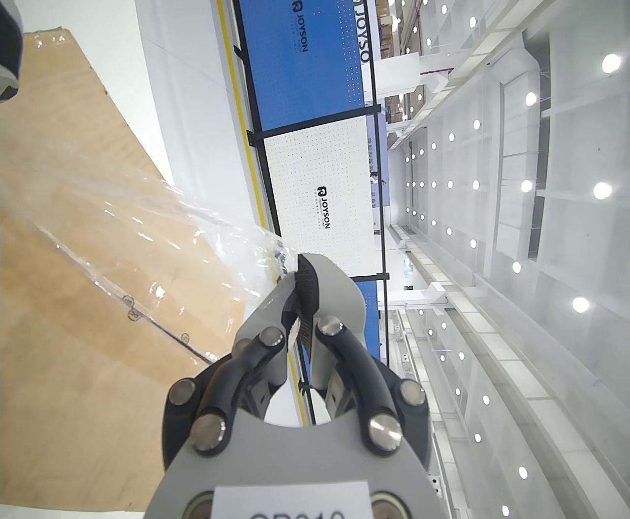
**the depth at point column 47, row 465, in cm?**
12.6 cm.

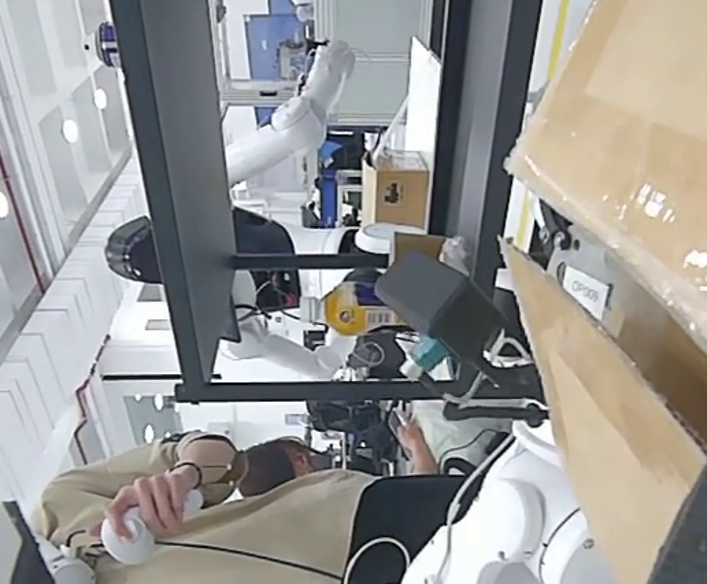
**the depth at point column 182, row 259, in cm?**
69.7 cm.

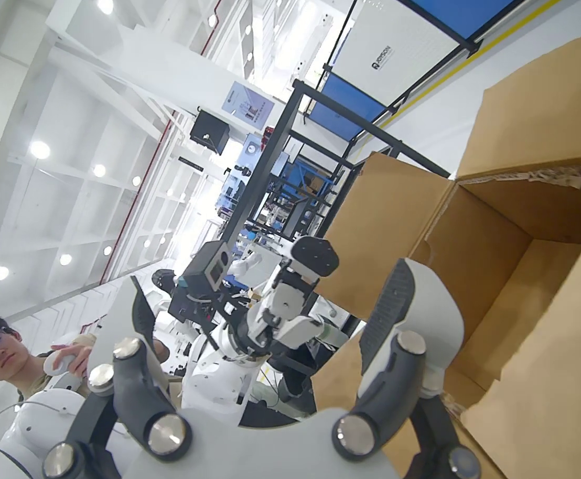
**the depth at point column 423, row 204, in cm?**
36.6 cm.

